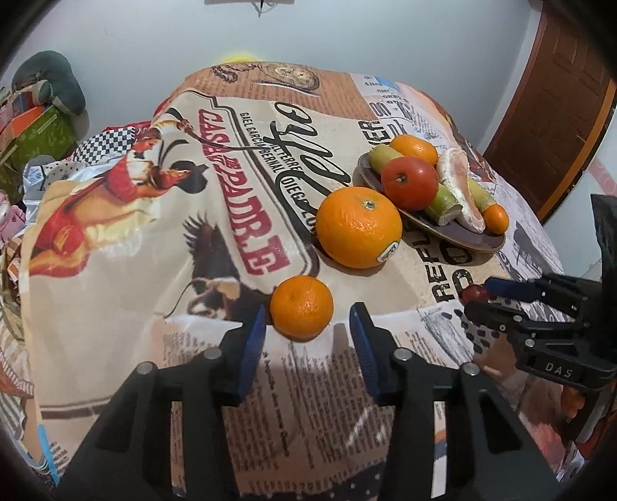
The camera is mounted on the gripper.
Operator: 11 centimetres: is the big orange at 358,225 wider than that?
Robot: no
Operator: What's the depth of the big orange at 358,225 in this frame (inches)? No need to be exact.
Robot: 6 inches
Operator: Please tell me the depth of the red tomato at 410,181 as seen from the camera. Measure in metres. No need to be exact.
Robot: 0.17 metres
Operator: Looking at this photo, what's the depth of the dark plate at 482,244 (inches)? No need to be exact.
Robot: 8 inches
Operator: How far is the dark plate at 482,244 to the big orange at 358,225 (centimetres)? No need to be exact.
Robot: 15 centimetres
